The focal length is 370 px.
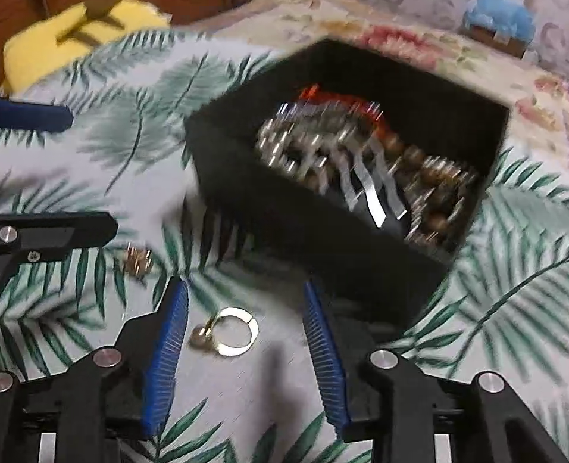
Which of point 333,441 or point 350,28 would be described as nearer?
point 333,441

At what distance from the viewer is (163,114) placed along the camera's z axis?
254mm

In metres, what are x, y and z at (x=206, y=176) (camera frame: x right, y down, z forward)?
(-0.038, -0.026, 0.174)

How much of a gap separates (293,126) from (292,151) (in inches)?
0.56

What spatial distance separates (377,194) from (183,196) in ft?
0.349

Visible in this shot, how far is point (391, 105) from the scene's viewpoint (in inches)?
8.46

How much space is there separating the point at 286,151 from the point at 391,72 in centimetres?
8.4

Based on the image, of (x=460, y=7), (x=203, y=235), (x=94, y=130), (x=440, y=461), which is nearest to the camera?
(x=440, y=461)

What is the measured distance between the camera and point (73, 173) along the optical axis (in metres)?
0.214

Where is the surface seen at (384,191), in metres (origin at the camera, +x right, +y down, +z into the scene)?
(0.050, -0.019, 0.177)

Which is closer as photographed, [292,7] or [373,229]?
[373,229]

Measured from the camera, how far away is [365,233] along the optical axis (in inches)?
4.91

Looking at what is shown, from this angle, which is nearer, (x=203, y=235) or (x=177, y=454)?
(x=177, y=454)

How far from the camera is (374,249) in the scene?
0.417 ft

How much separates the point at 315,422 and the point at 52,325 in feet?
0.420

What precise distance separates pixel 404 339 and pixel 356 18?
1.246 meters

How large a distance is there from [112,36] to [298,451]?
700 mm

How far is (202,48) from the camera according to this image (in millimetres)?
325

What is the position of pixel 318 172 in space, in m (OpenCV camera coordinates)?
(0.017, -0.029, 0.183)

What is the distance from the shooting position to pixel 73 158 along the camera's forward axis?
0.732ft

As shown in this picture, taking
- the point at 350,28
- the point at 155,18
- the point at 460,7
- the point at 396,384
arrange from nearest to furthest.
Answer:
the point at 396,384 < the point at 155,18 < the point at 350,28 < the point at 460,7

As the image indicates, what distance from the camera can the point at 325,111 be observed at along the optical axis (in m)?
0.195

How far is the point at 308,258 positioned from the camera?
0.529 feet
